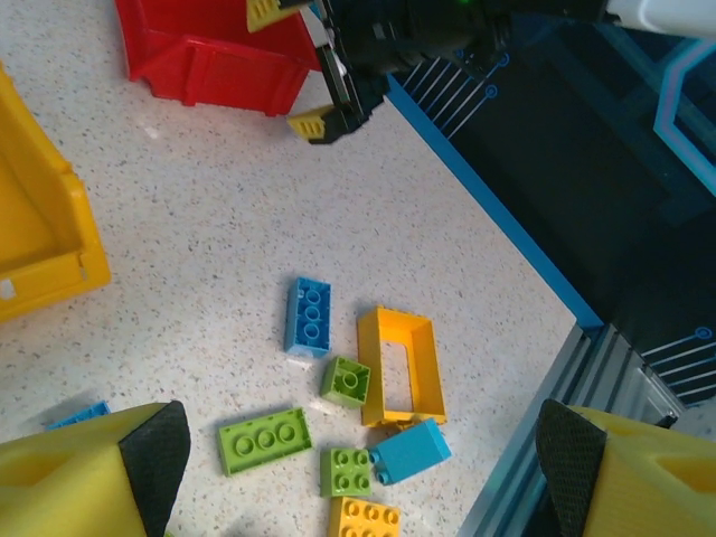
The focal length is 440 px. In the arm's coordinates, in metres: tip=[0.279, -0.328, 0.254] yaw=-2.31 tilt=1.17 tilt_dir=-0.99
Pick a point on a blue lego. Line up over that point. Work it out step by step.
Blue lego: at (418, 448)
Going straight down, the gripper lands at: (168, 522)
Offset right in the image ~ 0.163 m
Offset up in the image ~ 0.058 m
Image right, in the arm's axes = (cos(yaw), sin(yaw)) = (cos(-2.31), sin(-2.31)) = (-0.674, -0.739)
Image up, in the arm's axes = (-sin(yaw), cos(yaw)) = (0.739, -0.674)
Move = offset right * image right + offset up * image up = 0.163 * (-0.674, -0.739) + 0.058 * (0.739, -0.674) = (-0.067, -0.160) m
Target = tip + move = (0.279, -0.328) + (-0.067, -0.160) = (0.212, -0.488) m
Distance to move = sqrt((-0.067)**2 + (-0.160)**2) = 0.173 m
Already lined up (within 0.02 m)? 0.173 >= 0.02, so no
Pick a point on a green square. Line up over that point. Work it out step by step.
Green square: at (344, 467)
Going straight down, the gripper lands at: (168, 522)
Offset right in the image ~ 0.110 m
Offset up in the image ~ 0.042 m
Image right, in the arm's axes = (cos(yaw), sin(yaw)) = (cos(-2.31), sin(-2.31)) = (-0.674, -0.739)
Image up, in the arm's axes = (-sin(yaw), cos(yaw)) = (0.739, -0.674)
Move = offset right * image right + offset up * image up = 0.110 * (-0.674, -0.739) + 0.042 * (0.739, -0.674) = (-0.043, -0.110) m
Target = tip + move = (0.279, -0.328) + (-0.043, -0.110) = (0.236, -0.438) m
Distance to move = sqrt((-0.043)**2 + (-0.110)**2) = 0.118 m
Already lined up (within 0.02 m)? 0.118 >= 0.02, so no
